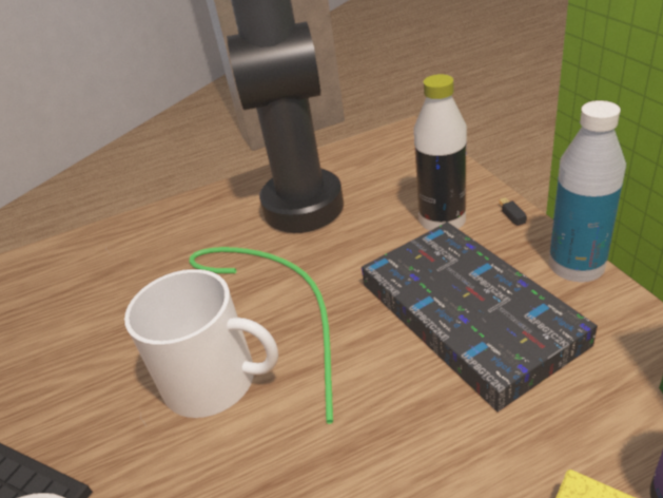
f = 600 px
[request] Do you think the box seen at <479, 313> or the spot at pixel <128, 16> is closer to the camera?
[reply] The box seen at <479, 313>
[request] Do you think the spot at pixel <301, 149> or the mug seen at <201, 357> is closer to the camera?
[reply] The mug seen at <201, 357>
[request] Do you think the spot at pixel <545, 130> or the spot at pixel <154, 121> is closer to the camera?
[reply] The spot at pixel <545, 130>
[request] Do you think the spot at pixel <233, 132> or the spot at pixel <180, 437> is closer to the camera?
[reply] The spot at pixel <180, 437>
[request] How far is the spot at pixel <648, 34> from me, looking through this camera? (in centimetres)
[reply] About 80.8 cm
